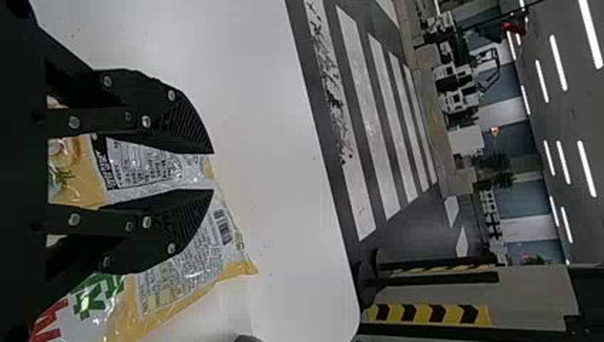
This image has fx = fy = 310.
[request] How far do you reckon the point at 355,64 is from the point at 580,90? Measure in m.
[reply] The distance is about 5.36 metres.
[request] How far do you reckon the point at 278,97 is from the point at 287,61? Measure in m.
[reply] The distance is about 0.09 metres.
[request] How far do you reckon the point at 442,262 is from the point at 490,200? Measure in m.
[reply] The distance is about 12.77 metres.
